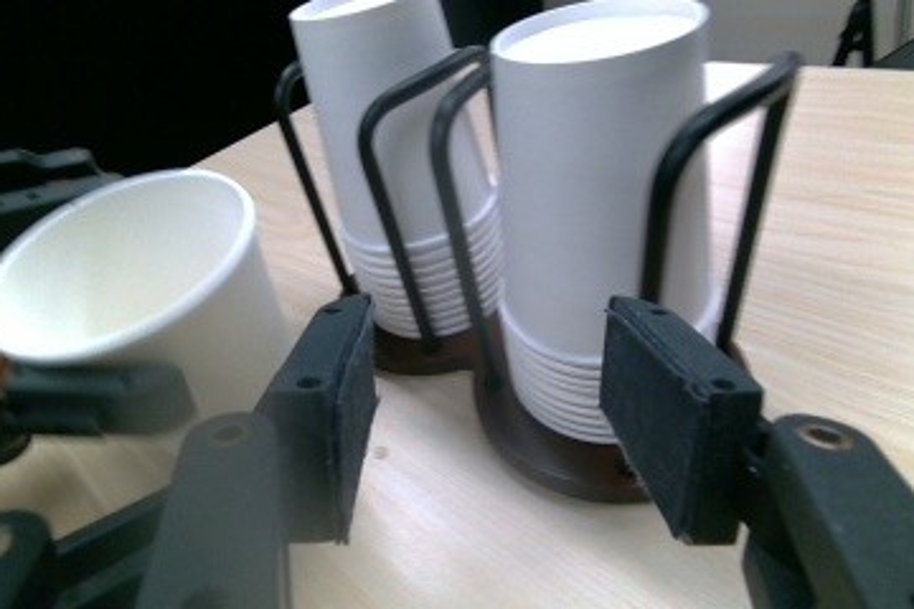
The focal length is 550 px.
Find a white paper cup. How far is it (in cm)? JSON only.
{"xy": [130, 285], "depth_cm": 19.1}
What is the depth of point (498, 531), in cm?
19.4
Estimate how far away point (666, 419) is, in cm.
7.8
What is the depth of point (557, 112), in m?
0.134
